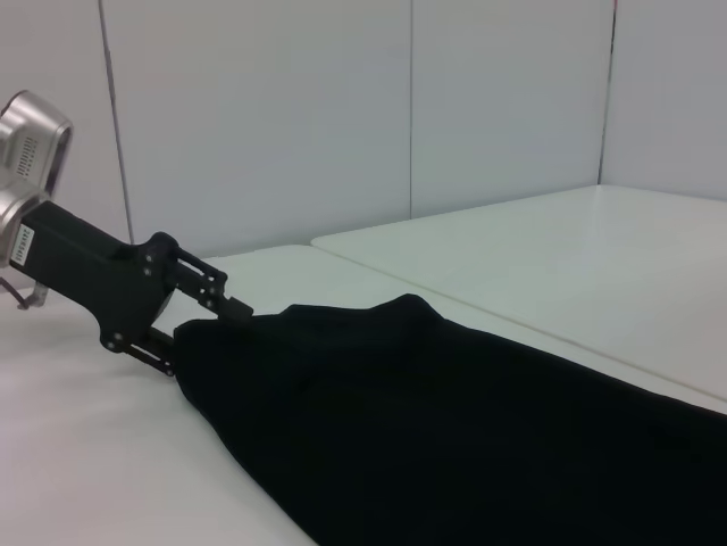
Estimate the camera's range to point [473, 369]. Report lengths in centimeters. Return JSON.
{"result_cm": 48.5}

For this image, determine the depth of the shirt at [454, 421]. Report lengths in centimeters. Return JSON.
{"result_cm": 41.4}

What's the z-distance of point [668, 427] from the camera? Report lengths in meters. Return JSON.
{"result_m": 0.404}

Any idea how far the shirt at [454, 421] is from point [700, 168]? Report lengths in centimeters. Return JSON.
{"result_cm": 81.0}

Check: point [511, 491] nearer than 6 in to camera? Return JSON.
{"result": false}

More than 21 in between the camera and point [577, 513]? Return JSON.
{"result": false}

